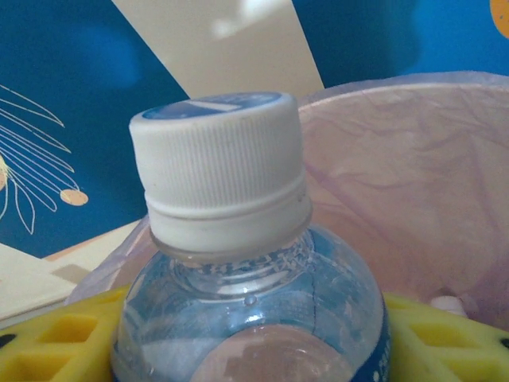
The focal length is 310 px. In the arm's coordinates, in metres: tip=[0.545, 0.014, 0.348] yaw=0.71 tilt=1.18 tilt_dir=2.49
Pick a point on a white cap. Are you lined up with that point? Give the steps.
White cap: pixel (219, 162)
Going straight down, the gripper lands at: (257, 302)
Gap right in the picture: about 0.016 m, after correcting for the viewing angle (in raw pixels, the point is left of the landing spot)
Gap up in the picture: about 0.008 m
Picture right, in the arm's axes = (cos(yaw), sin(yaw)) = (cos(0.71), sin(0.71)) = (0.758, 0.652)
Picture up, in the arm's axes = (-sin(yaw), cos(yaw)) = (-0.652, 0.758)
Move = gap right * picture right + gap up * picture up = 0.016 * (0.758, 0.652) + 0.008 * (-0.652, 0.758) = (0.007, 0.016) m
Goal = tip + move = (0.545, 0.014) + (0.007, 0.016) = (0.552, 0.030) m
Distance to move = sqrt(0.007^2 + 0.016^2) = 0.017 m
Lined up (within 0.02 m)? 0.017 < 0.02, so yes
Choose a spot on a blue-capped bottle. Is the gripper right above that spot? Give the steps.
Blue-capped bottle: pixel (250, 294)
Going straight down, the gripper lands at: (257, 302)
Gap right in the picture: about 0.013 m, after correcting for the viewing angle (in raw pixels, the point is left of the landing spot)
Gap up in the picture: about -0.010 m, after correcting for the viewing angle (in raw pixels, the point is above the landing spot)
Picture right, in the arm's axes = (cos(yaw), sin(yaw)) = (cos(0.71), sin(0.71)) = (0.758, 0.652)
Picture up, in the arm's axes = (-sin(yaw), cos(yaw)) = (-0.652, 0.758)
Move = gap right * picture right + gap up * picture up = 0.013 * (0.758, 0.652) + (-0.010) * (-0.652, 0.758) = (0.016, 0.001) m
Goal = tip + move = (0.545, 0.014) + (0.016, 0.001) = (0.561, 0.015) m
Distance to move = sqrt(0.016^2 + 0.001^2) = 0.016 m
Lined up (within 0.02 m)? 0.016 < 0.02, so yes
